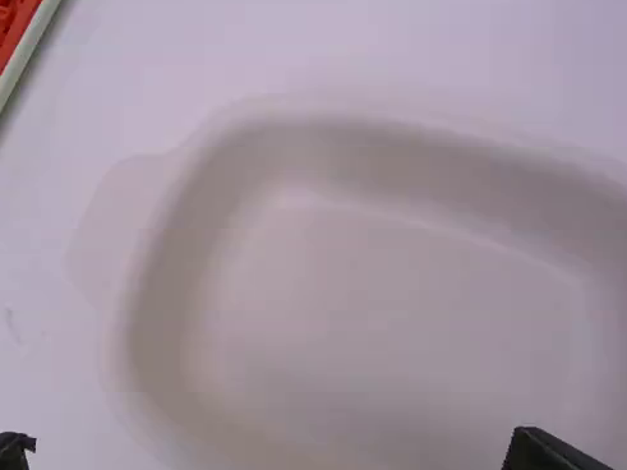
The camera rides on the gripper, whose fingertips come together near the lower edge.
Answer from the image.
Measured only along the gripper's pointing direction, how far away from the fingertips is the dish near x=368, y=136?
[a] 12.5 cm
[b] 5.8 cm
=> a
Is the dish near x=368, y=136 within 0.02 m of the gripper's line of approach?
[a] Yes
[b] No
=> b
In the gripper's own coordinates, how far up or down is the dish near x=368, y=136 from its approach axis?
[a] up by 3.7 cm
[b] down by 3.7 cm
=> a
